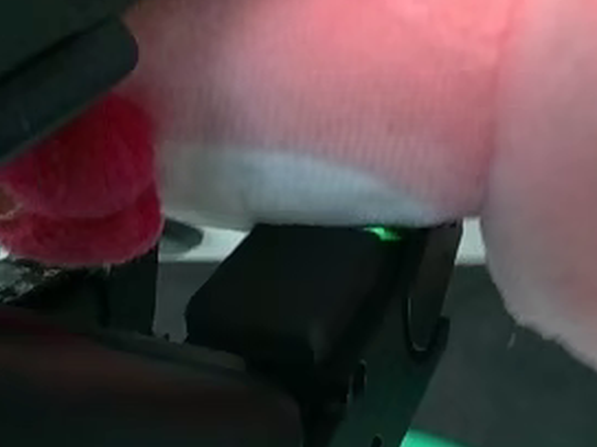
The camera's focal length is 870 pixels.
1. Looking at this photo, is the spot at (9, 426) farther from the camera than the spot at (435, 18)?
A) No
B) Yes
A)
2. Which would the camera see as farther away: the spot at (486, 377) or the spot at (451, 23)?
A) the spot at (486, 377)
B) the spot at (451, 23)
A)
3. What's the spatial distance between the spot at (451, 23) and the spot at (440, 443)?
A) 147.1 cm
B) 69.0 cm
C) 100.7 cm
B)
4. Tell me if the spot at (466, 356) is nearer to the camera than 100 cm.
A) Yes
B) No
A)
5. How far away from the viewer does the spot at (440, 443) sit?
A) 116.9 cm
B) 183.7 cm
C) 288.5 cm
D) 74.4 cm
D)
